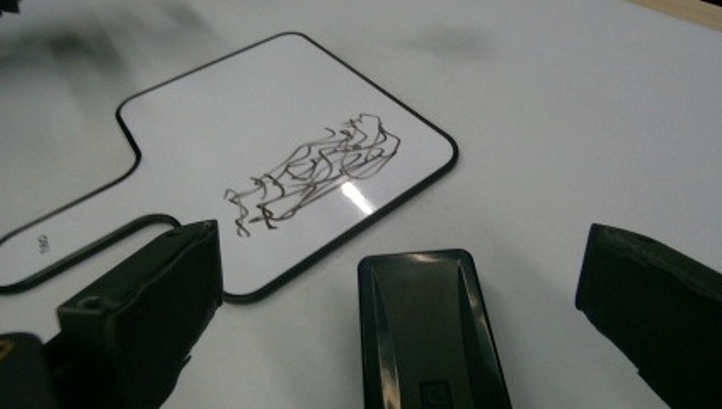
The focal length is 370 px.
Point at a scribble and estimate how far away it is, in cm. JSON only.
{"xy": [349, 155], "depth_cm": 22.7}
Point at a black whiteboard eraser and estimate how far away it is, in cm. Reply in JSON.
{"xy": [431, 368], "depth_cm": 13.0}
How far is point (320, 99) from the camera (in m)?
0.262
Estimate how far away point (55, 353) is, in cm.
5.4
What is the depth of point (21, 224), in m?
0.216
